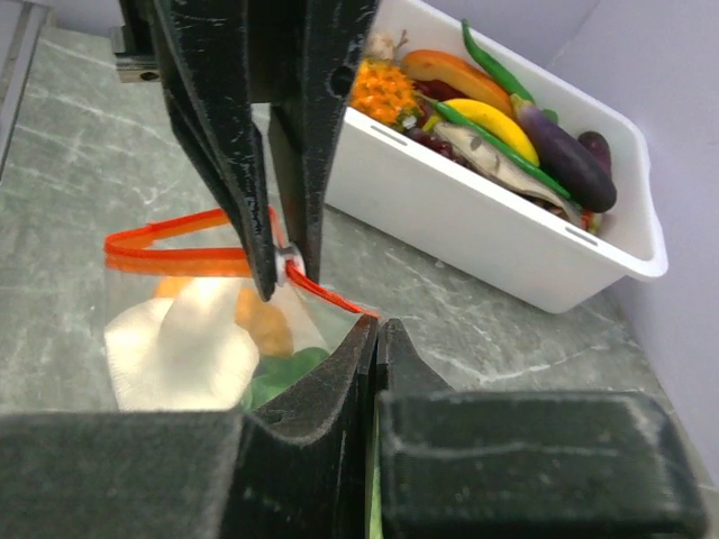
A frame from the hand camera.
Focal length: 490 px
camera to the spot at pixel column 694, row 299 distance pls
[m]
0.557
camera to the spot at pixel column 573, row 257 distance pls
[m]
0.479
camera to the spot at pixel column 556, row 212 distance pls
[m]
0.571
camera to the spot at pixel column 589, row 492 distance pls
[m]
0.029
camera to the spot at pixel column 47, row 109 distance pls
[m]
0.523
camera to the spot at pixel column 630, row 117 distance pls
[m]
0.657
